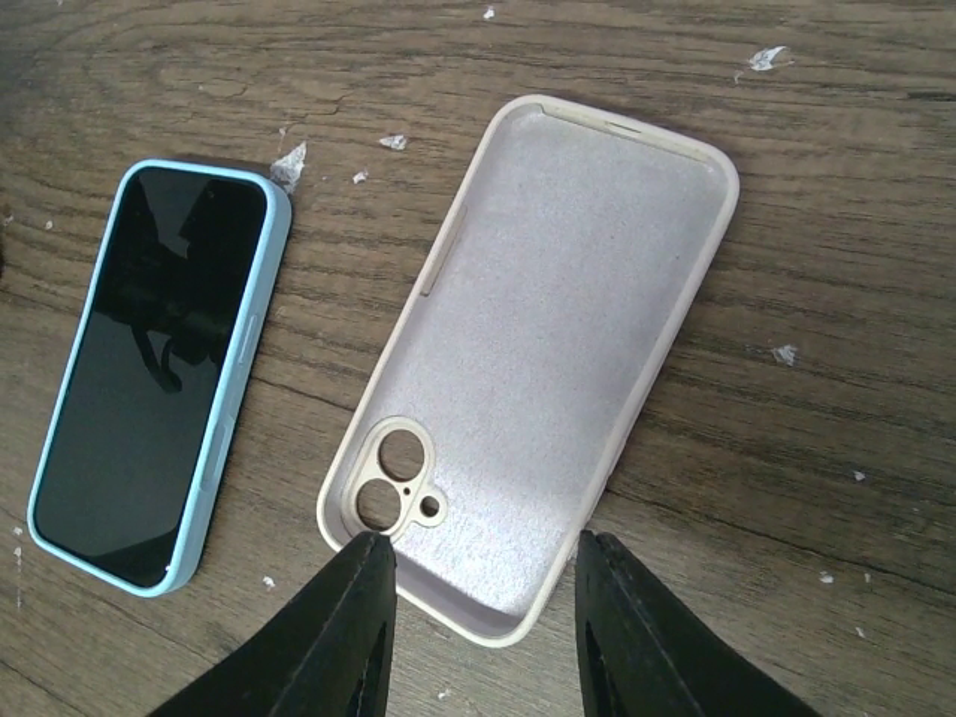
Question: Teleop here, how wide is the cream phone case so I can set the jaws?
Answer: approx. 7.5 cm

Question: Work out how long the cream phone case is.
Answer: approx. 15.5 cm

